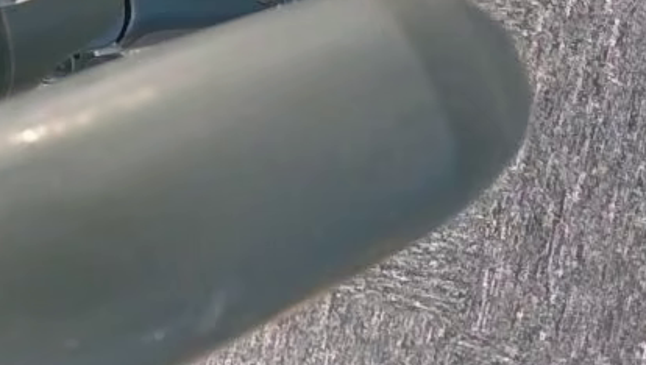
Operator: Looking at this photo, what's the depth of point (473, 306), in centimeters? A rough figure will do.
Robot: Close to 59 cm.
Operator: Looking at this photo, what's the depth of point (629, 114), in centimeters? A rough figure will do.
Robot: Close to 55 cm.
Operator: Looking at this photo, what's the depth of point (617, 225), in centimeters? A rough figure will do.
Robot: Close to 54 cm.
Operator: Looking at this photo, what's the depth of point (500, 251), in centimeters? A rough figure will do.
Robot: Close to 59 cm.
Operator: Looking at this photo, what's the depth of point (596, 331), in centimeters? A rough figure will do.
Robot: Close to 54 cm.
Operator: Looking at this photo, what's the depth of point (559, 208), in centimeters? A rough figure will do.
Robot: Close to 56 cm.
